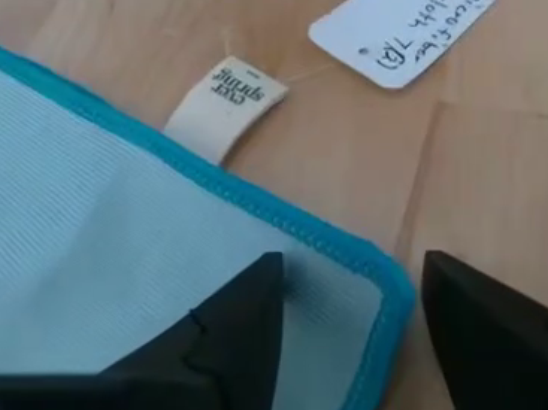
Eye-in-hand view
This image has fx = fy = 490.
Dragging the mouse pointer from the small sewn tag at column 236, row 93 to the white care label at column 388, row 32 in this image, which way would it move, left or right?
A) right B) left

A)

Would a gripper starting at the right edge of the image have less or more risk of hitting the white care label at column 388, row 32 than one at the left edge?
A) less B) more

B)

